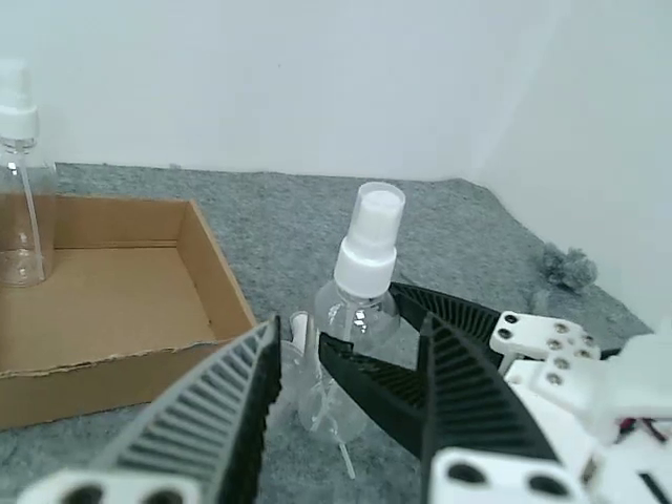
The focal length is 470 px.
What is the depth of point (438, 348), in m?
0.110
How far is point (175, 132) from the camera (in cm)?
51.7
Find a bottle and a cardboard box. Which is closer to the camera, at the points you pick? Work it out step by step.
Bottle: pixel (26, 173), depth: about 30.2 cm
Cardboard box: pixel (141, 298), depth: about 35.9 cm
Depths: 30.2 < 35.9
Closer: bottle
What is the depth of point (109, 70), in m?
0.446
